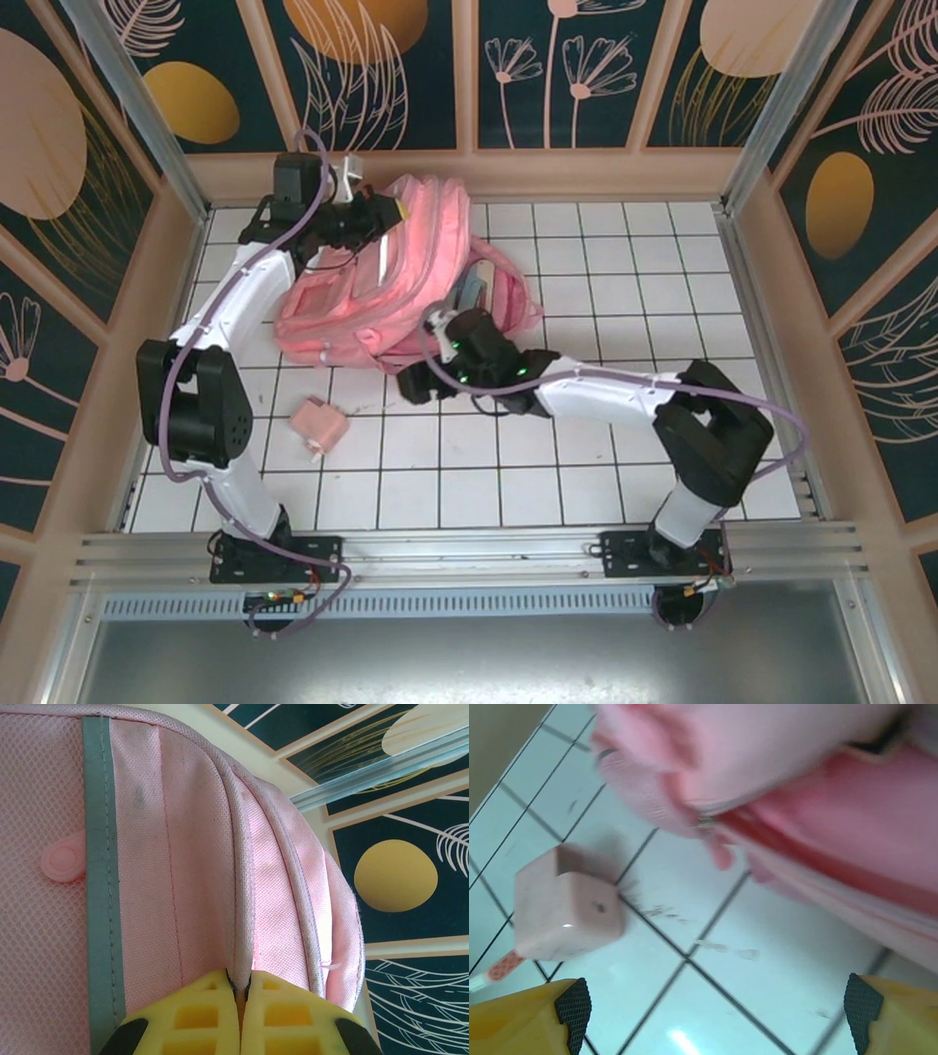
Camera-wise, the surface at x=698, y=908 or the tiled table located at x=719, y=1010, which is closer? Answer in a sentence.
Of the surface at x=698, y=908 and the tiled table located at x=719, y=1010, the shallower in depth is the tiled table located at x=719, y=1010.

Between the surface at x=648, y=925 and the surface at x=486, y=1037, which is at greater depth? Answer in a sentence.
Looking at the surface at x=648, y=925 and the surface at x=486, y=1037, the one further back is the surface at x=648, y=925.

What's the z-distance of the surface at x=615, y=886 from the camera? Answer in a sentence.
In camera coordinates, the surface at x=615, y=886 has a depth of 27.4 centimeters.

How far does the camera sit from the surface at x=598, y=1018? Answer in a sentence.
The surface at x=598, y=1018 is at a depth of 23.8 centimeters.

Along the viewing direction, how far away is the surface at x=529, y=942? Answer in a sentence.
The surface at x=529, y=942 sits 22.5 centimeters from the camera.

